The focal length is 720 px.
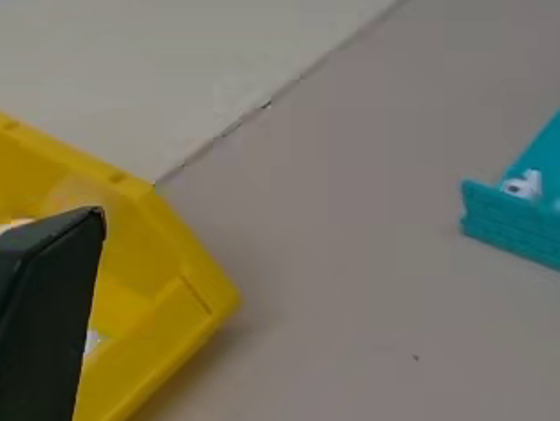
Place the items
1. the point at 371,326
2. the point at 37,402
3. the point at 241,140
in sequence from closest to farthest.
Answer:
the point at 37,402 → the point at 371,326 → the point at 241,140

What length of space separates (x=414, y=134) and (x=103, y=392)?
0.23 metres

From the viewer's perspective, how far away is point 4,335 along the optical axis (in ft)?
0.22

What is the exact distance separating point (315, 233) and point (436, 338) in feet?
0.29

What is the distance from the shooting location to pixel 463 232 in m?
0.34

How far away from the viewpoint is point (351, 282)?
0.33m

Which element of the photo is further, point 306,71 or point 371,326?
point 306,71

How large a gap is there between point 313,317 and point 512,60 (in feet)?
0.79

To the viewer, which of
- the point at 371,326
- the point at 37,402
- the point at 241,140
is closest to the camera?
the point at 37,402

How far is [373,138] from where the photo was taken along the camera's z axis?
415mm

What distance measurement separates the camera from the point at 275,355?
0.994 ft

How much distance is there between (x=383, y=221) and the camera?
358 millimetres

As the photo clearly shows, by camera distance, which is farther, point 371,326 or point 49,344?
point 371,326

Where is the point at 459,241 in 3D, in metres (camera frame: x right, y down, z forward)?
(0.085, 0.015, 0.340)

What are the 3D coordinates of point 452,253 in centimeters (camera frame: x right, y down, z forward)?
(8.1, 2.0, 33.5)

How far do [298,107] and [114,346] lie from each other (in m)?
0.23

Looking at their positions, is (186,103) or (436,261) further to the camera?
(186,103)

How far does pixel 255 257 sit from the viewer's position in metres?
0.35

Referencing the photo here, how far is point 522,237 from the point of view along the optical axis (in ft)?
1.05

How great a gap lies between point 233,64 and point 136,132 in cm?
9.6

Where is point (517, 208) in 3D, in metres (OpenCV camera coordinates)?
(0.104, -0.001, 0.314)

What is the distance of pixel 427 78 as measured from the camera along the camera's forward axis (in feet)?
1.50
